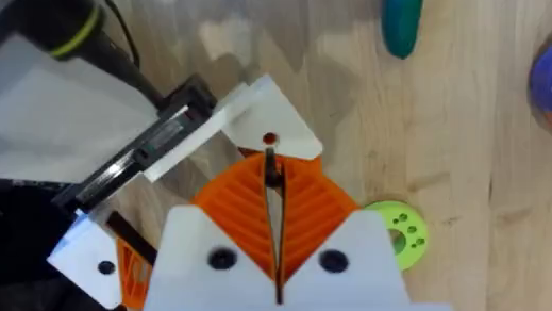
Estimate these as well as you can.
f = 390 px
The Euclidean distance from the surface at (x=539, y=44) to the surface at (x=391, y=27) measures 15.0 cm.
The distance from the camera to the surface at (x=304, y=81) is 38.6 cm.
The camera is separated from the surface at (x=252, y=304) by 12.4 cm.
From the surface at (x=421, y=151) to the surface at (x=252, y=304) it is 33.5 cm.
